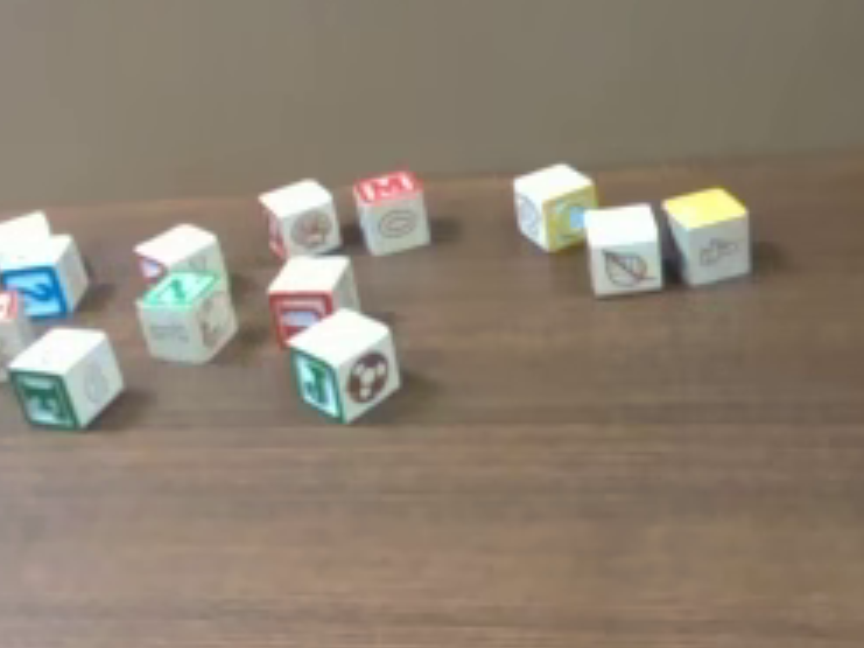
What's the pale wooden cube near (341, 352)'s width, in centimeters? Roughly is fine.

4 cm

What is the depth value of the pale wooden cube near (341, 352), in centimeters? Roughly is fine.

44 cm

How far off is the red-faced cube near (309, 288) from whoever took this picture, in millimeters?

489 mm

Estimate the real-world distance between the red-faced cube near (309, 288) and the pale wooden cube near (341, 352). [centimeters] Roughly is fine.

5 cm

